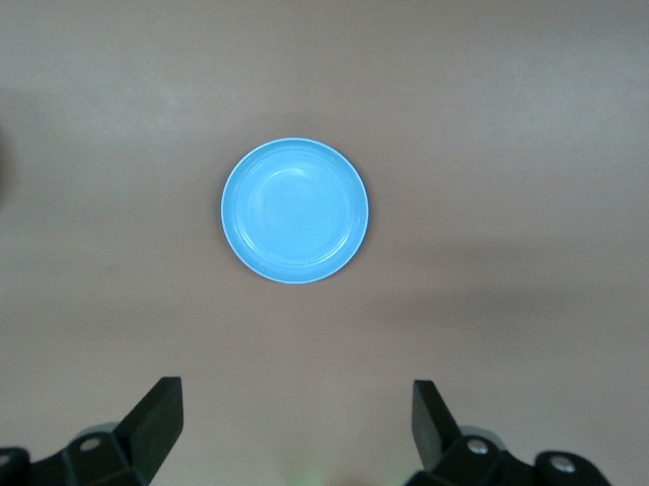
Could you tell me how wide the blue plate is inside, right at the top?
18.5 cm
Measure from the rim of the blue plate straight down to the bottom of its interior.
1.5 cm
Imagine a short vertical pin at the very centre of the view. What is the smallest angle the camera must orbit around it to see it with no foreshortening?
80°
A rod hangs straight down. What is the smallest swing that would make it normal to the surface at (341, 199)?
3°
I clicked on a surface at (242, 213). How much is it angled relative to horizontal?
19°
